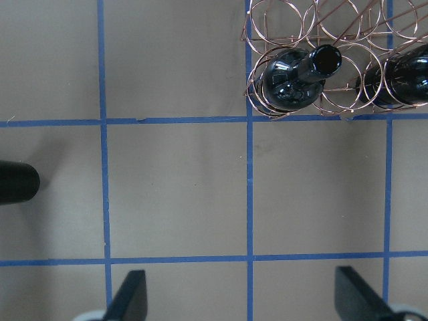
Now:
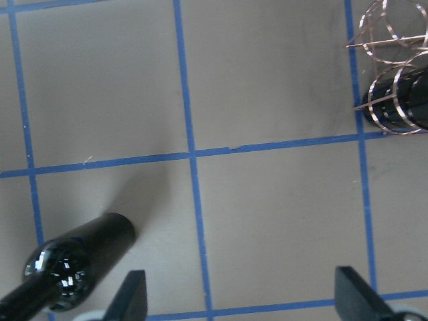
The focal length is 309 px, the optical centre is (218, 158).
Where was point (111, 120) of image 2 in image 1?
[33, 84]
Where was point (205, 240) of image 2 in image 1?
[109, 197]
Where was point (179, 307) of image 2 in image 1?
[82, 254]
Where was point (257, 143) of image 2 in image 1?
[160, 116]
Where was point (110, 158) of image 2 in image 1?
[30, 118]
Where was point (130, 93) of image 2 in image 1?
[52, 62]
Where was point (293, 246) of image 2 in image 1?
[184, 208]
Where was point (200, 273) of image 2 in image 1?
[102, 226]
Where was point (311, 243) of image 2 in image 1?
[201, 206]
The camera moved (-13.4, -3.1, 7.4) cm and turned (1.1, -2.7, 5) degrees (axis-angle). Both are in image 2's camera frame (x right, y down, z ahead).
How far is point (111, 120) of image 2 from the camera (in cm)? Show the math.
Same point in image 1: (33, 84)
Lens distortion: small
With the camera's turn undone = (33, 84) rotated by (-1.1, 2.7, -5) degrees = (48, 107)
Disparity in x = 48 - 111 = -63 px
Pixels from centre = 48 - 218 = -170 px
Depth = (focal length * move right - pixels from centre * move ahead) / disparity = (309 * (-13.4) - (-170) * 7.4) / (-63) = (-4140.6 - (-1258)) / (-63) = -2882.6 / (-63) = 45.8 cm
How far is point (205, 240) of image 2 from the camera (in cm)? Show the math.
Same point in image 1: (109, 197)
Lens distortion: small
With the camera's turn undone = (109, 197) rotated by (-1.1, 2.7, -5) degrees = (129, 211)
Disparity in x = 129 - 205 = -76 px
Pixels from centre = 129 - 218 = -89 px
Depth = (focal length * move right - pixels from centre * move ahead) / disparity = (309 * (-13.4) - (-89) * 7.4) / (-76) = (-4140.6 - (-658.6)) / (-76) = -3482 / (-76) = 45.8 cm
